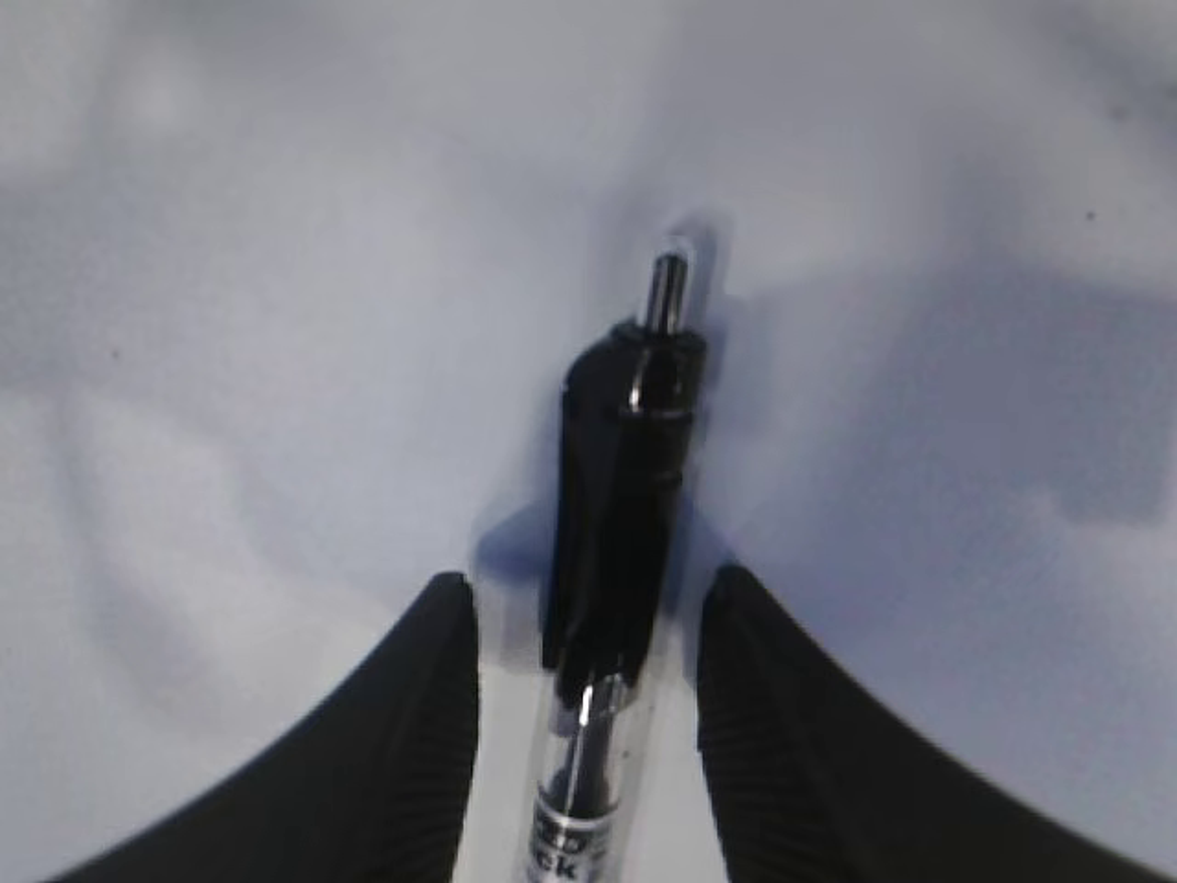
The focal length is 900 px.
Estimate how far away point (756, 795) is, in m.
0.091
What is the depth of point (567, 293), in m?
0.111
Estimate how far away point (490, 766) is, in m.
0.135
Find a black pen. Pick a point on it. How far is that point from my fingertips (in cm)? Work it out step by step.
Where the fingertips would meet: pixel (583, 595), depth ≈ 12.1 cm
Black pen: pixel (631, 387), depth ≈ 10.4 cm
Ahead = object depth − fingertip depth = 10.4 − 12.1 = -1.7 cm
Right of the fingertips ≈ 0.6 cm
Down from the fingertips ≈ -2.8 cm
Straight-line distance = √(ahead² + right² + down²) = √((-1.7)² + 0.6² + (-2.8)²) = 3.3 cm
